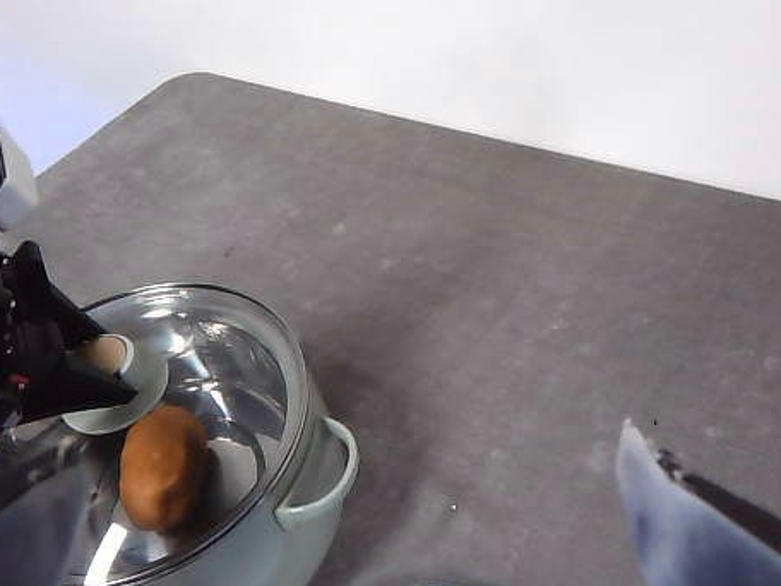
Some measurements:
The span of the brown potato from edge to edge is 6.8 cm.
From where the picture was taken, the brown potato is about 50.7 cm away.
